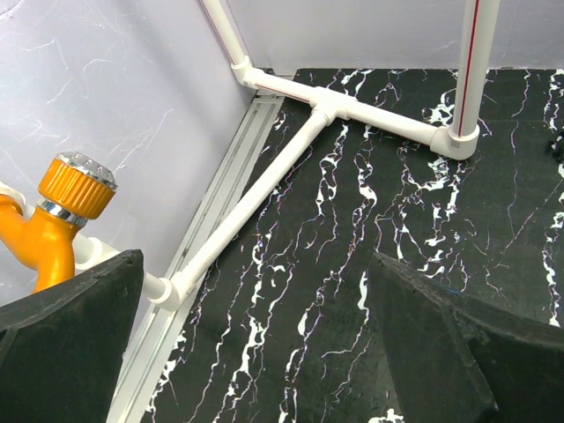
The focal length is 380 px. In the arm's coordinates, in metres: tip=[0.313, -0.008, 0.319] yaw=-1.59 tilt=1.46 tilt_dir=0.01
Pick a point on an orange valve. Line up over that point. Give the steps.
Orange valve: pixel (78, 184)
Spot straight below the gripper: (344, 385)
Gap right in the image ~ -0.100 m
Gap up in the image ~ 0.060 m
Image right, in the arm's axes = (cos(yaw), sin(yaw)) = (cos(-1.59), sin(-1.59)) = (-0.019, -1.000)
Image up, in the arm's axes = (-sin(yaw), cos(yaw)) = (1.000, -0.019)
Move = gap right * image right + gap up * image up = -0.100 * (-0.019, -1.000) + 0.060 * (1.000, -0.019) = (0.062, 0.099) m
Goal = tip + move = (0.313, -0.008) + (0.062, 0.099) = (0.375, 0.091) m
Length of the move = sqrt(0.062**2 + 0.099**2) = 0.117 m
Already lined up (within 0.02 m)? 0.117 >= 0.02, so no
